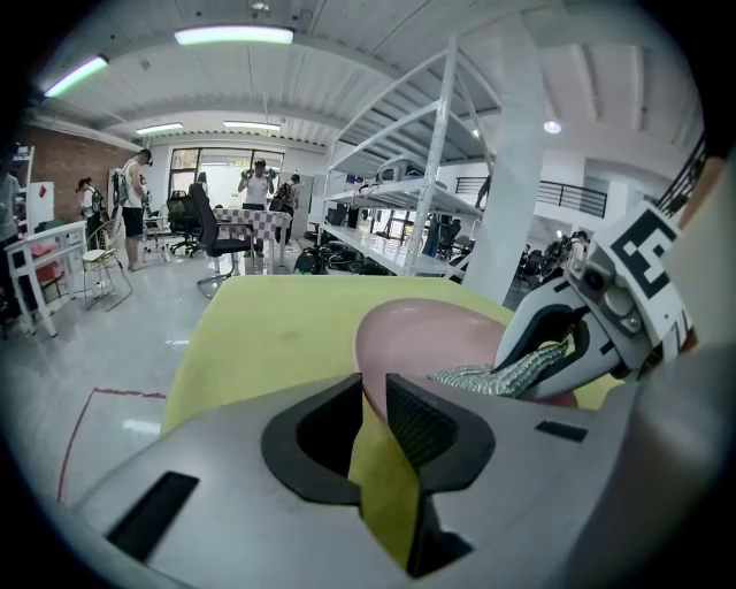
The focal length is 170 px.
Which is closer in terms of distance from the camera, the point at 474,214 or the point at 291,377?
the point at 291,377

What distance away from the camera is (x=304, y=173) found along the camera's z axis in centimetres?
412.6

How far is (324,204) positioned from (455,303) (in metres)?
2.38

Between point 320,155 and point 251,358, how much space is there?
18.848 feet

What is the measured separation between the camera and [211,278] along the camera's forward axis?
1.50 metres

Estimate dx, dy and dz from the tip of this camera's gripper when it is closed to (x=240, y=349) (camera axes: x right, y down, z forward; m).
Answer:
(-0.140, 0.004, 0.036)

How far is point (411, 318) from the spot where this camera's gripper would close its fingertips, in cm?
13.0

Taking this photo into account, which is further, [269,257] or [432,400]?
[269,257]

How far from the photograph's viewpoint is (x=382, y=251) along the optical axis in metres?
1.20

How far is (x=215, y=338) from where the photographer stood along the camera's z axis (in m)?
0.14

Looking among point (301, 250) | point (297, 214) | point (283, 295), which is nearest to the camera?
point (283, 295)

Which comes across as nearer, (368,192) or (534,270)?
(368,192)

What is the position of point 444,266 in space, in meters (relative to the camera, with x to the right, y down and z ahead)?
(0.527, -0.191, 1.220)

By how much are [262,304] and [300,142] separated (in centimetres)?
576.8

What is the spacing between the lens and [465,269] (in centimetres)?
121.3

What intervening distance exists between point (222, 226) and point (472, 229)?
6159mm

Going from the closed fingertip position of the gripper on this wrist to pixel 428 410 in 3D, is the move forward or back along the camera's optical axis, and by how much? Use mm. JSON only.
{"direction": "back", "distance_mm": 40}

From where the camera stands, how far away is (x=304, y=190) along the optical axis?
4255 millimetres

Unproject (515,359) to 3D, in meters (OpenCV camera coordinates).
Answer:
(0.130, 0.061, 0.126)

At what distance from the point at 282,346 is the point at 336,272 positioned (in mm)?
1895

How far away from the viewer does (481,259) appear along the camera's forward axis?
945mm

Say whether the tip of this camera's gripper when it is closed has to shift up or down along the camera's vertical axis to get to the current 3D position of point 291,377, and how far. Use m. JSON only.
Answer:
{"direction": "down", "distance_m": 0.023}

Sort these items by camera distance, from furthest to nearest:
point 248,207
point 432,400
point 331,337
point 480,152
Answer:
1. point 248,207
2. point 480,152
3. point 331,337
4. point 432,400

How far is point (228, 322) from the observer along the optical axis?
17.1 centimetres

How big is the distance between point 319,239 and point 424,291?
2305 mm

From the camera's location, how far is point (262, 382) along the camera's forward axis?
4.88 inches

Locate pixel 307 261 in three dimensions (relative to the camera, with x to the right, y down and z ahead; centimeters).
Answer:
(-71.0, -33.2, 181.1)
